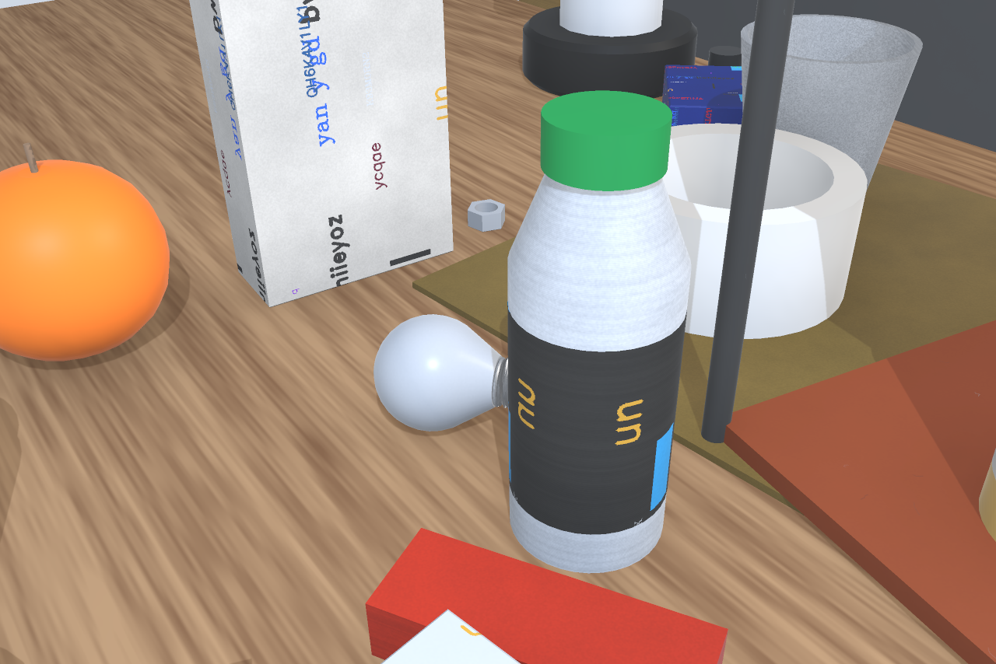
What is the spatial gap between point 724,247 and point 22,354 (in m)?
0.253

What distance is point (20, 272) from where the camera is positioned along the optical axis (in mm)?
317

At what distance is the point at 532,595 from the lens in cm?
23.7

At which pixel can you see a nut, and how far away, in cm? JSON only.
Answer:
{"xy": [486, 215], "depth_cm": 44.4}

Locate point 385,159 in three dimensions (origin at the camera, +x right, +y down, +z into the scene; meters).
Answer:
(-0.046, -0.070, 0.390)

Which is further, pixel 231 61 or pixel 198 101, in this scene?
pixel 198 101

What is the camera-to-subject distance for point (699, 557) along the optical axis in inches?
10.77

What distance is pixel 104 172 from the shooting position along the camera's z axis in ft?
1.142

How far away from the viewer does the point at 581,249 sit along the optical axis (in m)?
0.220

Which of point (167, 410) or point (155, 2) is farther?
point (155, 2)

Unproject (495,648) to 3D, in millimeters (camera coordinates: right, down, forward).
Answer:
(-1, 68, 204)

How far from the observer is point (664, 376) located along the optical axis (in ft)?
0.788

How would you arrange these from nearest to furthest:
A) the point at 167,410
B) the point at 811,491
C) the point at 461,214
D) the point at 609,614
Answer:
1. the point at 609,614
2. the point at 811,491
3. the point at 167,410
4. the point at 461,214

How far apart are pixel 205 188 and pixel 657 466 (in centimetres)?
32.5

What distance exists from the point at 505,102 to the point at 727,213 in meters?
0.283

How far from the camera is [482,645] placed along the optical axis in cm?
20.5

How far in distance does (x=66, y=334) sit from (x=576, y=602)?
205mm

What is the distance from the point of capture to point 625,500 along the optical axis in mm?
256
